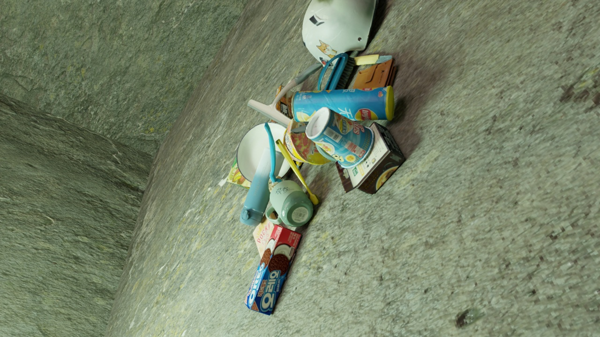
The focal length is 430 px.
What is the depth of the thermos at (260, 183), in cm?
119.0
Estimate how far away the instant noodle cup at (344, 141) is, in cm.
86.0
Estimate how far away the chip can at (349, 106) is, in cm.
92.0
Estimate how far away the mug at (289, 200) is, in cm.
104.6
